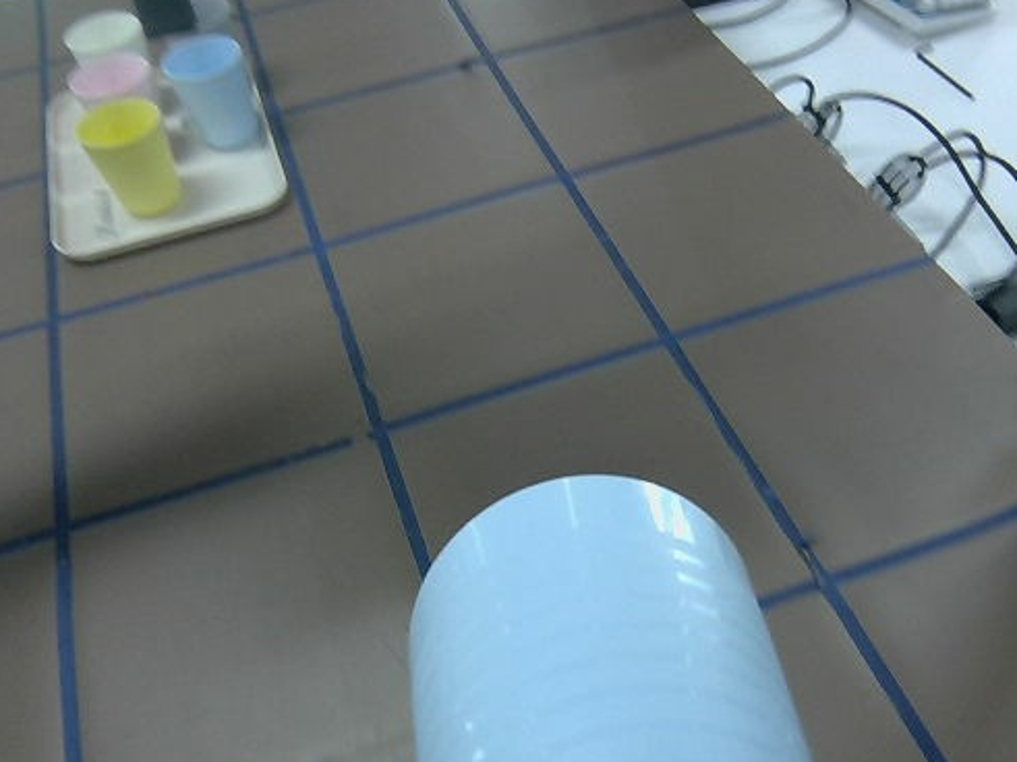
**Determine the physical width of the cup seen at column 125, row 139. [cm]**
Edge to edge, the cup seen at column 125, row 139 spans 6.6 centimetres.

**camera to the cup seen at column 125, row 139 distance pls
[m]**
The z-distance from the camera to the cup seen at column 125, row 139 is 0.860 metres.

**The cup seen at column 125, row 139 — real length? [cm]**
From one end to the other, the cup seen at column 125, row 139 is roughly 10.7 centimetres.

